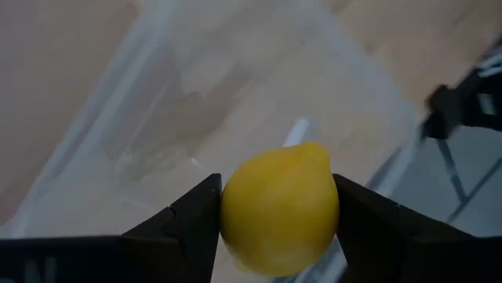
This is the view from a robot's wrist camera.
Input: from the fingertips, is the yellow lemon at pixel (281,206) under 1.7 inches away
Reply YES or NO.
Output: YES
